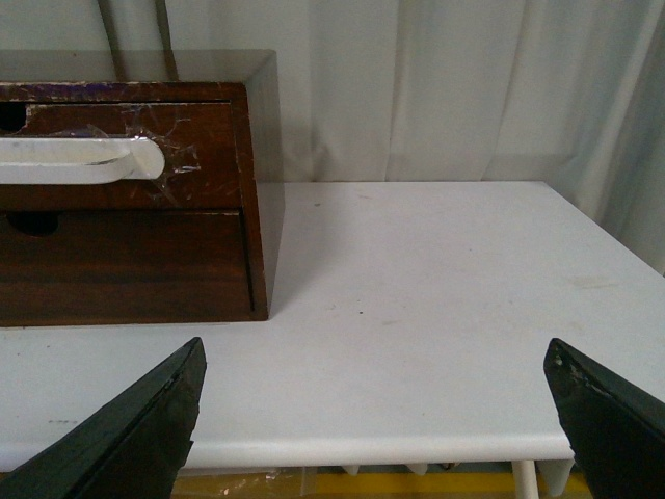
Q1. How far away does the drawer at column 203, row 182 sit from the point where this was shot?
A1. 12.4 inches

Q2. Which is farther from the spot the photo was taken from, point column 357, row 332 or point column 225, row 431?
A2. Point column 357, row 332

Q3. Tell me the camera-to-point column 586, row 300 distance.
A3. 17.0 inches

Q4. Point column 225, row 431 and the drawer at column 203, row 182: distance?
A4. 7.3 inches

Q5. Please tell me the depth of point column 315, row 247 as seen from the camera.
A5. 20.9 inches

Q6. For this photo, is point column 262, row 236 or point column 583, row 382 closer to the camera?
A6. Point column 583, row 382

